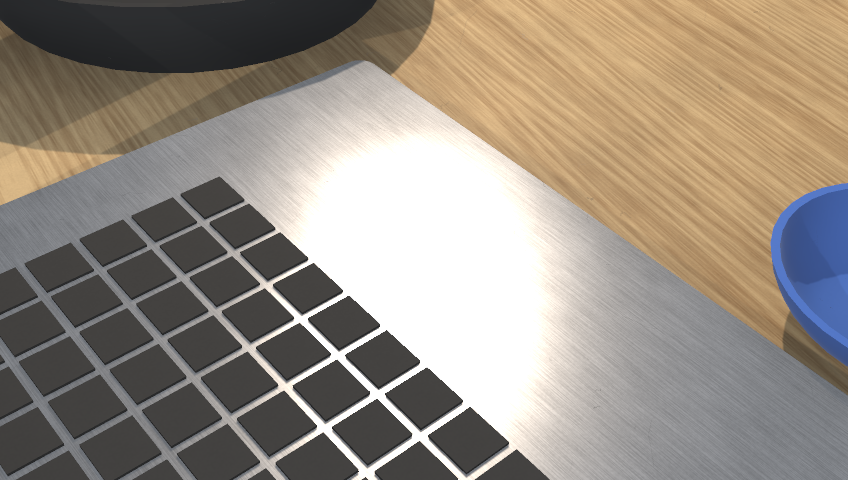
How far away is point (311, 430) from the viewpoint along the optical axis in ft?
0.93

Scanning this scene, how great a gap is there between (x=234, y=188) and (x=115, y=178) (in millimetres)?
43

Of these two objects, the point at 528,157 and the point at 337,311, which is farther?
the point at 528,157

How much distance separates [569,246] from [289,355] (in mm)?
104

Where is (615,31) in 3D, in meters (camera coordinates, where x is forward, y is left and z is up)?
(0.476, -0.089, 0.097)

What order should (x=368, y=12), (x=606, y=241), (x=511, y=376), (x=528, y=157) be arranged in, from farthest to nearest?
(x=368, y=12) → (x=528, y=157) → (x=606, y=241) → (x=511, y=376)

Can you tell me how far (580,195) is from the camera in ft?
1.26

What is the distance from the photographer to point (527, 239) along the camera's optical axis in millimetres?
348

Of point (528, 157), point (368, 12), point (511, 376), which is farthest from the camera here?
point (368, 12)

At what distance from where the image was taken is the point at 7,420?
0.28m

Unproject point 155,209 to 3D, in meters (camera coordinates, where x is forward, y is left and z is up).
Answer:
(0.350, 0.092, 0.010)

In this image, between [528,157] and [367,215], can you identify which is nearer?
[367,215]

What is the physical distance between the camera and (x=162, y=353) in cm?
30.2

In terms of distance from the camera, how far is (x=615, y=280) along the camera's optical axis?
0.33 metres

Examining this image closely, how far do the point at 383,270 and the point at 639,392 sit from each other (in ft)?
0.30

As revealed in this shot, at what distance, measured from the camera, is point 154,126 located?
1.335 ft

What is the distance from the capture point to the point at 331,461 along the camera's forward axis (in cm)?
27.6

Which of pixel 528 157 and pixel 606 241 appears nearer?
pixel 606 241

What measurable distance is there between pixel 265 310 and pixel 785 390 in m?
0.16

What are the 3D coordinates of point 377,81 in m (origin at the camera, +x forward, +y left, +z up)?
(0.415, 0.019, 0.065)

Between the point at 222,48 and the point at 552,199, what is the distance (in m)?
0.16

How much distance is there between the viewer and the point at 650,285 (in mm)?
333
